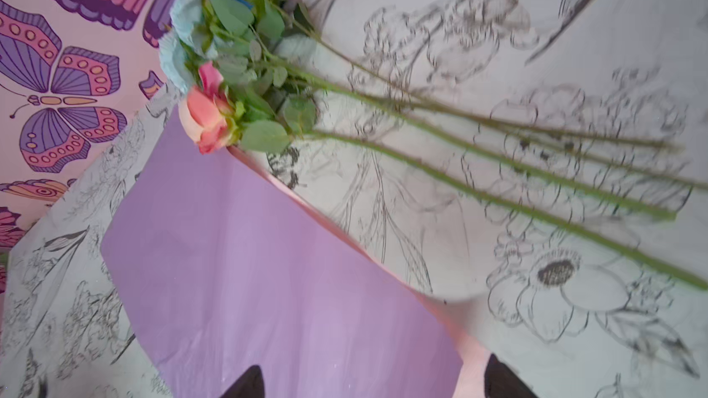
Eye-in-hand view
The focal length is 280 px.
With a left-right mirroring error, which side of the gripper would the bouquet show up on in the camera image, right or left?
right
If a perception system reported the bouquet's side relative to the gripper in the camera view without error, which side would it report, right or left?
left
